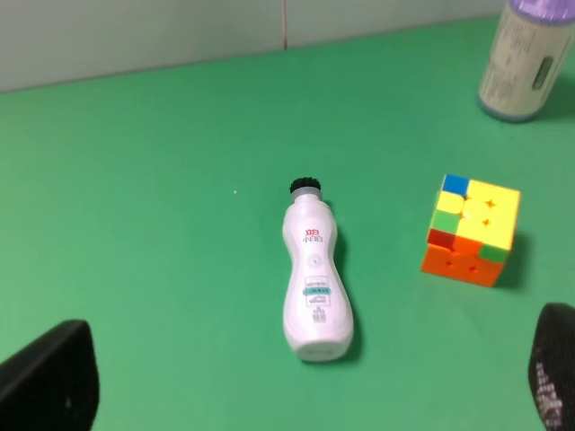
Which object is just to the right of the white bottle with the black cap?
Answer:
A colourful puzzle cube is just to the right of the white bottle.
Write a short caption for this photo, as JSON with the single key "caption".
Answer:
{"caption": "A white bottle and a puzzle cube on a green surface"}
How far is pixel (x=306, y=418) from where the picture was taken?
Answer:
0.300 m.
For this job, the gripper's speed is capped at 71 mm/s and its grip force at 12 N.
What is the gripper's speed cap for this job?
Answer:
The gripper's speed is capped at 71 mm/s.
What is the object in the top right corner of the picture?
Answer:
It is a pale cylindrical container with a purple top, partly cut off by the edge of the picture.
